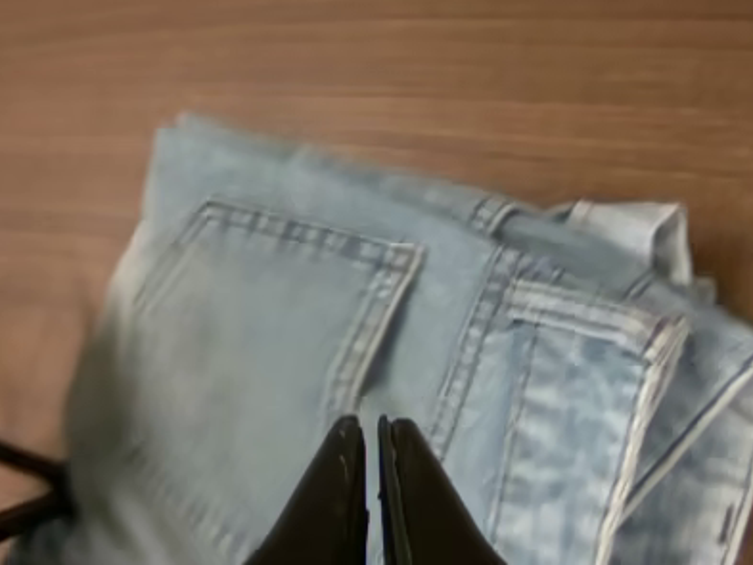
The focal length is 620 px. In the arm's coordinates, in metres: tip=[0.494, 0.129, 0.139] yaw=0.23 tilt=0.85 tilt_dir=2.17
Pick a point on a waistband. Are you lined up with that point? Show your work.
Waistband: at (560, 255)
Going straight down, the gripper lands at: (523, 446)
Error right in the picture ≈ 0.016 m
Error up in the picture ≈ 0.062 m
Picture right, in the arm's axes = (cos(yaw), sin(yaw)) = (cos(0.23), sin(0.23)) = (0.974, 0.228)
Picture up, in the arm's axes = (-sin(yaw), cos(yaw)) = (-0.228, 0.974)
Move = error right × picture right + error up × picture up = 0.016 × (0.974, 0.228) + 0.062 × (-0.228, 0.974) = (0.001, 0.064) m
Goal = tip + move = (0.494, 0.129) + (0.001, 0.064) = (0.495, 0.193) m
Length of the move = √(0.001² + 0.064²) = 0.064 m
Lined up (within 0.02 m)? 0.064 ≥ 0.02, so no
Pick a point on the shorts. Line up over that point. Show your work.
Shorts: at (274, 336)
Going straight down, the gripper lands at: (523, 446)
Error right in the picture ≈ -0.106 m
Error up in the picture ≈ 0.044 m
Picture right, in the arm's axes = (cos(yaw), sin(yaw)) = (cos(0.23), sin(0.23)) = (0.974, 0.228)
Picture up, in the arm's axes = (-sin(yaw), cos(yaw)) = (-0.228, 0.974)
Move = error right × picture right + error up × picture up = -0.106 × (0.974, 0.228) + 0.044 × (-0.228, 0.974) = (-0.113, 0.019) m
Goal = tip + move = (0.494, 0.129) + (-0.113, 0.019) = (0.381, 0.148) m
Length of the move = √((-0.113)² + 0.019²) = 0.115 m
Lined up before moving (within 0.02 m)? 0.115 ≥ 0.02, so no
